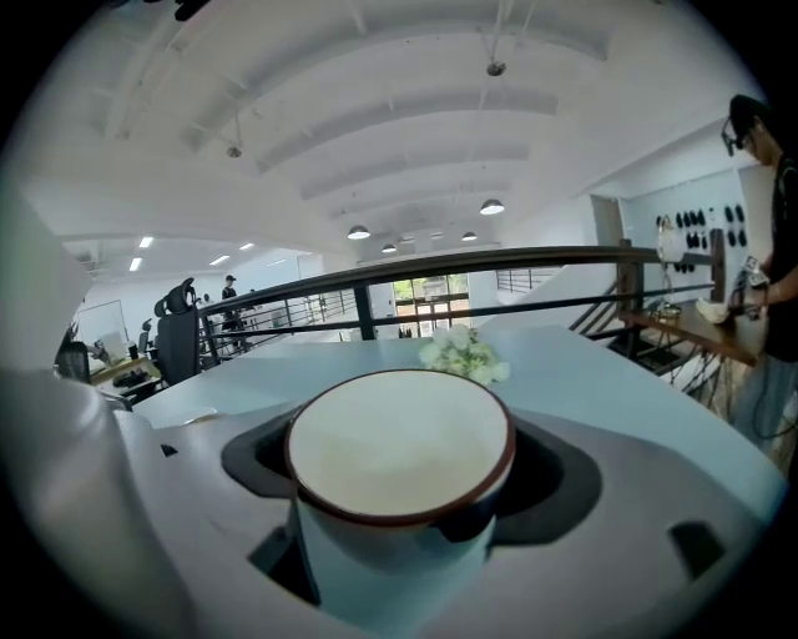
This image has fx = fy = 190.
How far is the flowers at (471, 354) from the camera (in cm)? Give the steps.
Actual size: about 15.0 cm
Edges: (429, 342), (509, 365)
Size in the image = sqrt((509 - 429)^2 + (365 - 342)^2) = 83 px
Distance from the camera = focal length * actual size / size in the image = 190 * 15.0 / 83 = 34.3 cm
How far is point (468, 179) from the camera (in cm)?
381.6
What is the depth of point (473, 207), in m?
4.894
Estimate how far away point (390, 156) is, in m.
3.194
